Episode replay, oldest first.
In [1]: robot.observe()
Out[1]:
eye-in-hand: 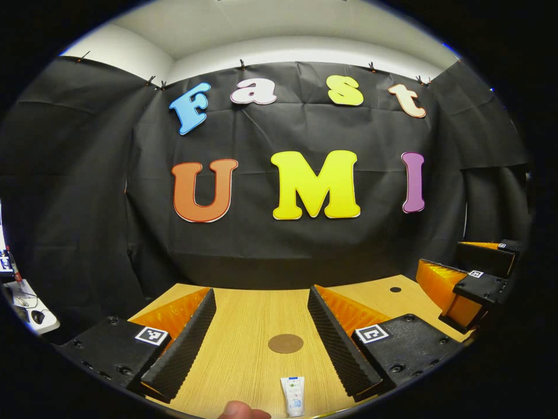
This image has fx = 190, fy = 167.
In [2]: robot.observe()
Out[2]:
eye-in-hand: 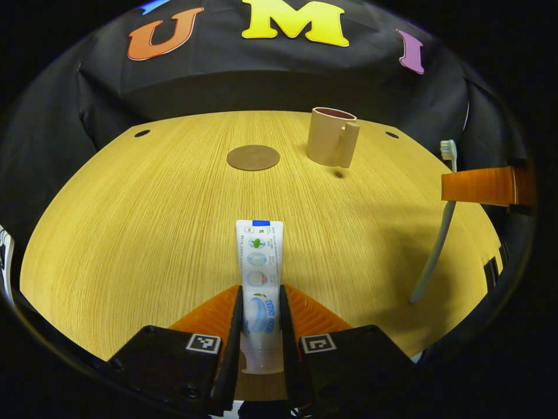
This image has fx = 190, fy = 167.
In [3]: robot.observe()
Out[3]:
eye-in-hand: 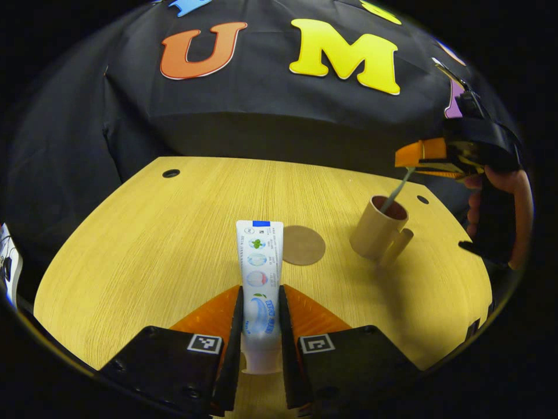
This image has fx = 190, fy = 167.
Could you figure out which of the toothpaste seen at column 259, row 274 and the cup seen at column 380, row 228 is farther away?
cup

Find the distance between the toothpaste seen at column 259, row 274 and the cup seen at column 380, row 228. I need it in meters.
0.207

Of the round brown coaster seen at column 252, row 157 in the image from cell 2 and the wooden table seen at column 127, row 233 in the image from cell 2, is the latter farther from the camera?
No

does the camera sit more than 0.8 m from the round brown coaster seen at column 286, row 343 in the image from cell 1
No

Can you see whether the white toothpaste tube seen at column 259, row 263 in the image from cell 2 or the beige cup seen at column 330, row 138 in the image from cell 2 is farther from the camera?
beige cup

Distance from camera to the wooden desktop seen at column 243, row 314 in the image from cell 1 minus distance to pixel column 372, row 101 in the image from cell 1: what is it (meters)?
-0.213

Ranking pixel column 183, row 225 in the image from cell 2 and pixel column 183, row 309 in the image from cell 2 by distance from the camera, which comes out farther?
pixel column 183, row 225 in the image from cell 2

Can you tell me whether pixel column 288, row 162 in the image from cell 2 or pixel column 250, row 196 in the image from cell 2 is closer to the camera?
pixel column 250, row 196 in the image from cell 2

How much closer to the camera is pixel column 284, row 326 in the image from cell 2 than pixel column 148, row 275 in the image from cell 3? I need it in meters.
0.121

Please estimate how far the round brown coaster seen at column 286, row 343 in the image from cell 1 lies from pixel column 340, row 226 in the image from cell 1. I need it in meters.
0.510

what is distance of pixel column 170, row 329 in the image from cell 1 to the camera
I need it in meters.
0.070

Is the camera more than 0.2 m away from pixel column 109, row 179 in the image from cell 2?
Yes

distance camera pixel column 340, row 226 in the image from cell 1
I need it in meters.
0.700

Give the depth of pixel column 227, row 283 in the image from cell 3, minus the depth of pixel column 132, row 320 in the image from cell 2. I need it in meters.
0.124

